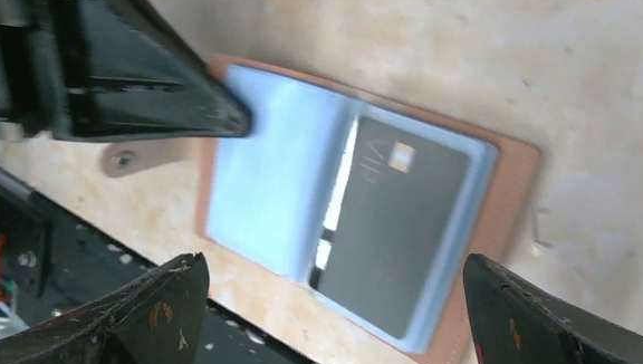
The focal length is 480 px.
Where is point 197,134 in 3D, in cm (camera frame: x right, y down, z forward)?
(-6.0, -2.3, 23.7)

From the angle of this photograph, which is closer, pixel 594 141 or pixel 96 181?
pixel 594 141

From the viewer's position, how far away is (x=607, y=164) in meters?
0.17

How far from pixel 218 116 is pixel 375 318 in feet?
0.40

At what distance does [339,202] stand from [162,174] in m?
0.14

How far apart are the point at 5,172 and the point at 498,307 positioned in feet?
1.56

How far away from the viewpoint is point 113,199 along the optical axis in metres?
0.35

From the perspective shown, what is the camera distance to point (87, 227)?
1.235 feet

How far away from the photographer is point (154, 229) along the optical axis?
326mm

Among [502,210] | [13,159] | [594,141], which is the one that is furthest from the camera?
[13,159]

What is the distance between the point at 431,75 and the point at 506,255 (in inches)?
3.18

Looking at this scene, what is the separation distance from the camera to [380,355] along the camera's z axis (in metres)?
0.23

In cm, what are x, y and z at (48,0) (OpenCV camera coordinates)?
(-10.6, -7.1, 19.4)

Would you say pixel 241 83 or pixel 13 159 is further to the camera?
pixel 13 159

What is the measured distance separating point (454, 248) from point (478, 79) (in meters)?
0.07

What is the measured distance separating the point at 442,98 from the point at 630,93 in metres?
0.07

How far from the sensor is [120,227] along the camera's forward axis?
1.146 feet

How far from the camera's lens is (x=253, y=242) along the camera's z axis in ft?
0.83

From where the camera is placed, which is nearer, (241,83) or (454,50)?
(454,50)

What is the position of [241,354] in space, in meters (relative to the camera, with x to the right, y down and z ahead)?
(-0.046, 0.100, 0.280)

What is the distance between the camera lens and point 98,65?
0.22 m

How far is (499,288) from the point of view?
11.4cm

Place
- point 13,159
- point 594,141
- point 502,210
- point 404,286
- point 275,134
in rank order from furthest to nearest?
1. point 13,159
2. point 275,134
3. point 404,286
4. point 502,210
5. point 594,141
